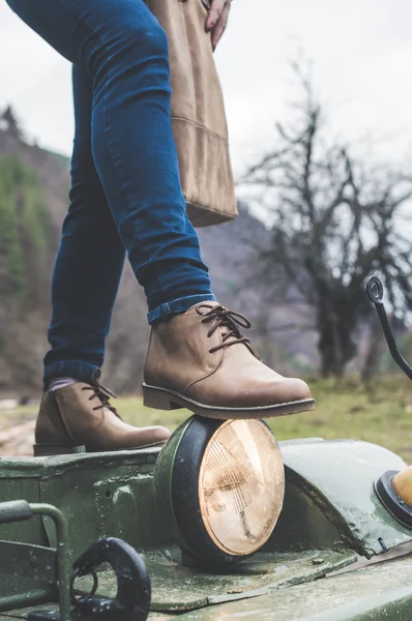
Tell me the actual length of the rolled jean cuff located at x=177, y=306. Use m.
Approx. 0.10 m

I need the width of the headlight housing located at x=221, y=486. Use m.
Approx. 0.20 m

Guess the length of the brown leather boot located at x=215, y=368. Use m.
Approx. 0.26 m

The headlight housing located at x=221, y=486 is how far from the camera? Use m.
Approx. 1.70 m

